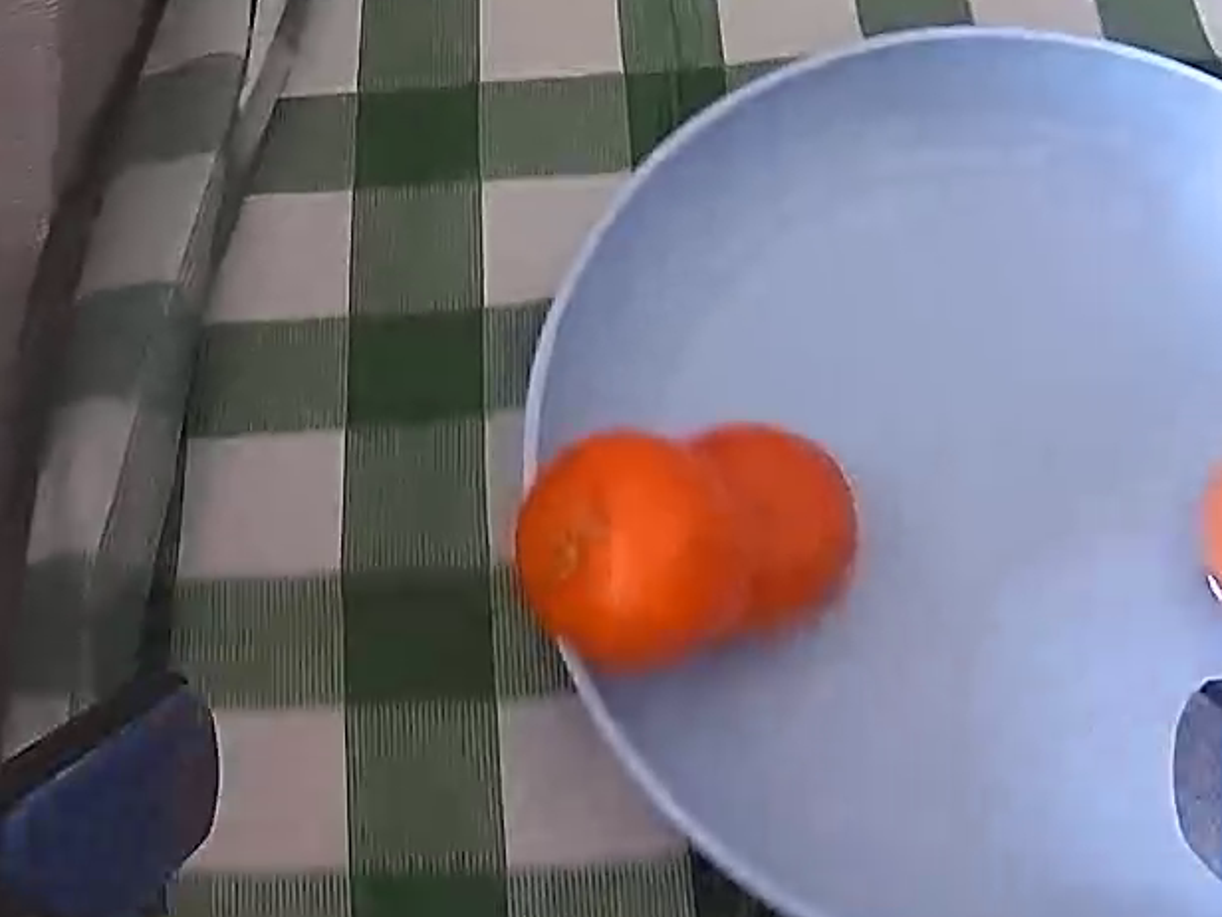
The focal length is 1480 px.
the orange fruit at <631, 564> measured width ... 0.035 meters
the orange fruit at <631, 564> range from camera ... 0.222 meters
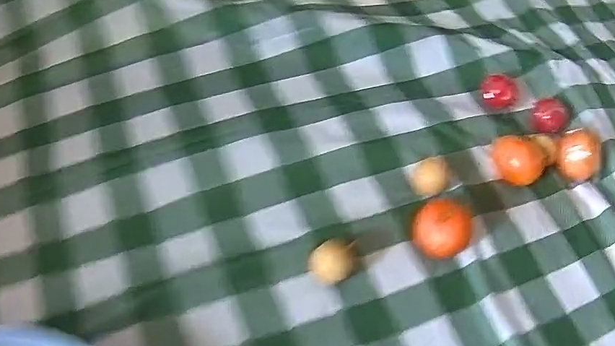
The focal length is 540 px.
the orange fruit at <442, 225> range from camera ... 0.333 meters
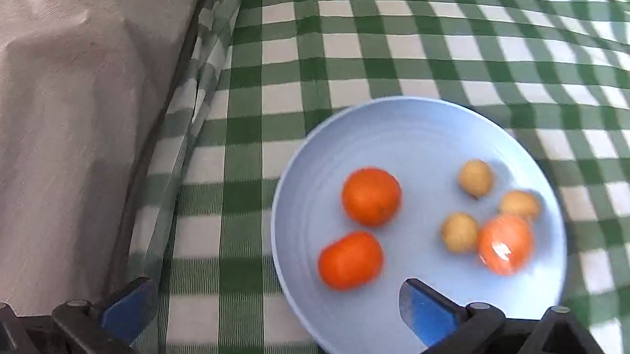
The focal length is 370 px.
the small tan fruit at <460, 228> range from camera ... 0.212 meters
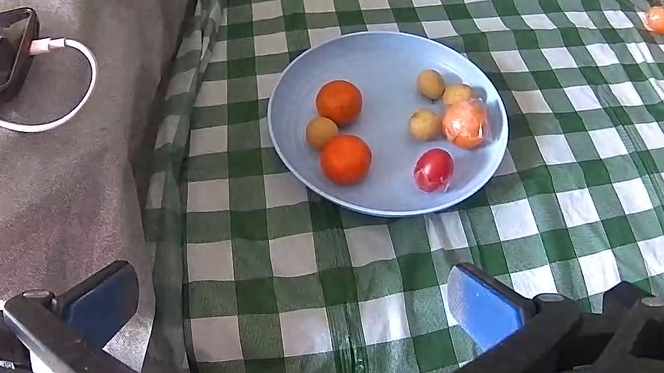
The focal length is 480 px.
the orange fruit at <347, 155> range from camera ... 0.352 meters
